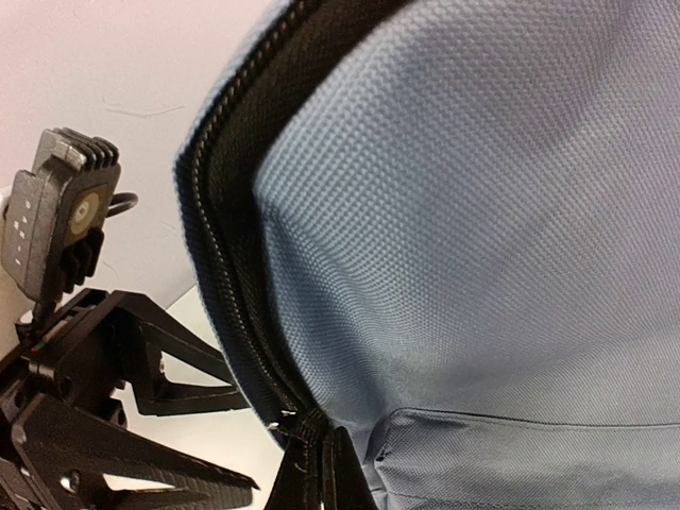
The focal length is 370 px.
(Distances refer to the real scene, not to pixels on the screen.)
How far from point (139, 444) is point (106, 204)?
0.286 ft

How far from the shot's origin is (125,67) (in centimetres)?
39.1

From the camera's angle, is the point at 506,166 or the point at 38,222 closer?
the point at 506,166

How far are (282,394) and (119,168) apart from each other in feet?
0.327

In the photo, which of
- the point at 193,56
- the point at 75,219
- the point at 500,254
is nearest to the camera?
the point at 500,254

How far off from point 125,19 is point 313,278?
501 millimetres

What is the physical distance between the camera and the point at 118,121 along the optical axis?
0.414 meters

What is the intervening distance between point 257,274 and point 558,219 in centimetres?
6.5

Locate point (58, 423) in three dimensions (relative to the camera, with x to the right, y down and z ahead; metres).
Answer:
(-0.085, 0.052, 0.083)

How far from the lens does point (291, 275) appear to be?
79mm

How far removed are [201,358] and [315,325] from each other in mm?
90

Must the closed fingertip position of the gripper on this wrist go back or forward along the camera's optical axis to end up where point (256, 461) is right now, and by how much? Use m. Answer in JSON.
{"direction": "forward", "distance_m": 0.242}

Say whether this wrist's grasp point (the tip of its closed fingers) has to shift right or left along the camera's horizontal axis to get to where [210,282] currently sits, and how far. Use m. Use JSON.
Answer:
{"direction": "left", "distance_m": 0.027}

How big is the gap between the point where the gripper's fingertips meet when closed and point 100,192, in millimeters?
114

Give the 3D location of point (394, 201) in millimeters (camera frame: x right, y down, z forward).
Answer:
(11, -10, 65)

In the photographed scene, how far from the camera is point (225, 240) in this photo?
0.069m

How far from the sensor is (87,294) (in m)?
0.155

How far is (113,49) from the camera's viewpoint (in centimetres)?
36.6

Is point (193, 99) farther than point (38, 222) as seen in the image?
Yes

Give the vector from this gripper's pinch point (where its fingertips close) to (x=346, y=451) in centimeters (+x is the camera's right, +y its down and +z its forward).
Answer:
(0.1, -0.4, -1.4)

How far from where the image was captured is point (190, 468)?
9.8 cm

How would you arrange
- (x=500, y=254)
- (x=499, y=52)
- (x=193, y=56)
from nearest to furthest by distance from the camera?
(x=499, y=52) < (x=500, y=254) < (x=193, y=56)

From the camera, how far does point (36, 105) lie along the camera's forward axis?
31.9 centimetres

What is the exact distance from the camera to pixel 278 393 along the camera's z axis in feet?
0.300

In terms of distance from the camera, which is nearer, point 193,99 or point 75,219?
point 75,219

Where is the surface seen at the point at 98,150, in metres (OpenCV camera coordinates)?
(-0.077, -0.035, 0.100)
